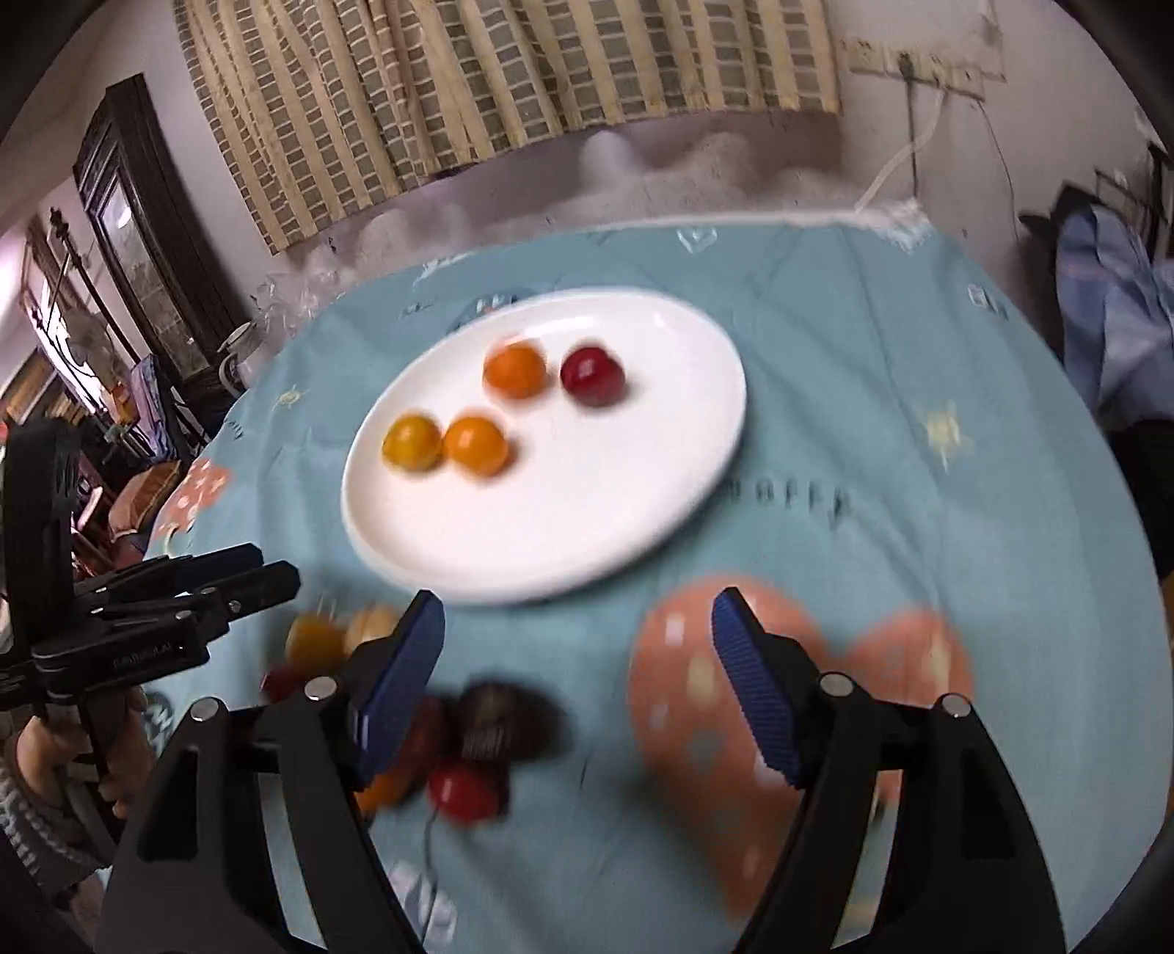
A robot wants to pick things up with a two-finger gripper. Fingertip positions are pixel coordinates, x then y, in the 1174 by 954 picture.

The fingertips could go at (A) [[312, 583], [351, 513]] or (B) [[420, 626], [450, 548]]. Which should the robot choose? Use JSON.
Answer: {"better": "B", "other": "finger_hits_object"}

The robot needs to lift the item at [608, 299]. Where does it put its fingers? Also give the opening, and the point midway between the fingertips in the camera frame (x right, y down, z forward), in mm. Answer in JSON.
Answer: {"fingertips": [[383, 623], [445, 528]], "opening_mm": 63, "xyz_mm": [-90, 51, 228]}

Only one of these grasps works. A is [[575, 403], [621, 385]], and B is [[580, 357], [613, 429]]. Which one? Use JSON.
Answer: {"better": "B", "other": "too_narrow"}

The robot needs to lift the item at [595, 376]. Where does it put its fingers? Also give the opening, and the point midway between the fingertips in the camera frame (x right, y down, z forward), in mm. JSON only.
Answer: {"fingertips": [[551, 404], [641, 374]], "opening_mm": 59, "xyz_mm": [9, -56, 276]}

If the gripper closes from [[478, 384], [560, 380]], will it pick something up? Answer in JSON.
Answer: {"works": true}

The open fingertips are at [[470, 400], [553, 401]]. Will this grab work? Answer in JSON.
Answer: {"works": false, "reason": "slips"}

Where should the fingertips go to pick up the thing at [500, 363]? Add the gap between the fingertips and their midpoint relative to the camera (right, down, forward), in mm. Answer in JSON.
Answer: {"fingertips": [[475, 401], [564, 360]], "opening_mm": 69, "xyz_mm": [-43, -68, 306]}

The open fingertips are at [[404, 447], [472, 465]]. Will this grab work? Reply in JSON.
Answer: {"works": false, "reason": "finger_hits_object"}

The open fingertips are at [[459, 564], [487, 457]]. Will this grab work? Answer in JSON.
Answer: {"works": false, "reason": "finger_hits_object"}

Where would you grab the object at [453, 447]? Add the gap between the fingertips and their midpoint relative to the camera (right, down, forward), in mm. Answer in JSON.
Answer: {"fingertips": [[442, 480], [521, 427]], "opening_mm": 58, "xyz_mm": [-61, -16, 271]}

